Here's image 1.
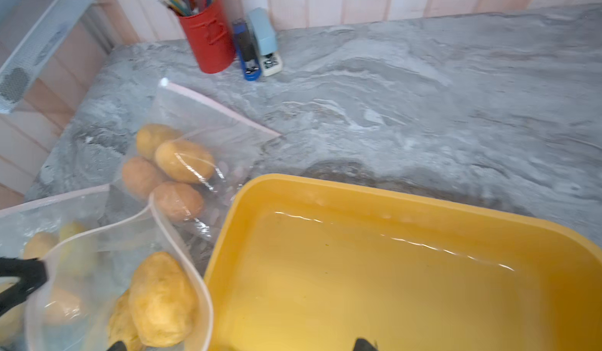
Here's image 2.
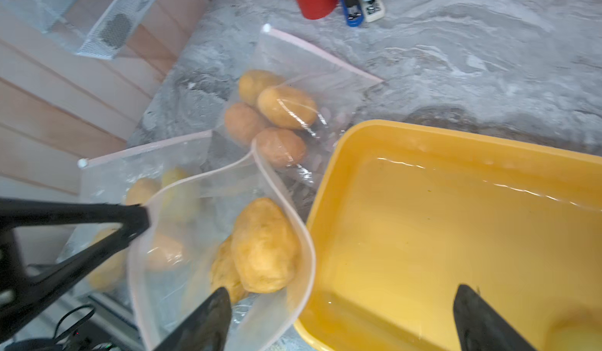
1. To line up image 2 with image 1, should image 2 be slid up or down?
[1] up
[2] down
[2] down
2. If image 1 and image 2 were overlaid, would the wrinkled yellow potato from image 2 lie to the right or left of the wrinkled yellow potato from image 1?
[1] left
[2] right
[2] right
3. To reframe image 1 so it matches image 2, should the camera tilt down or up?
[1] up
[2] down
[2] down
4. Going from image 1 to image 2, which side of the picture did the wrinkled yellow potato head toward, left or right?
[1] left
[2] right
[2] right
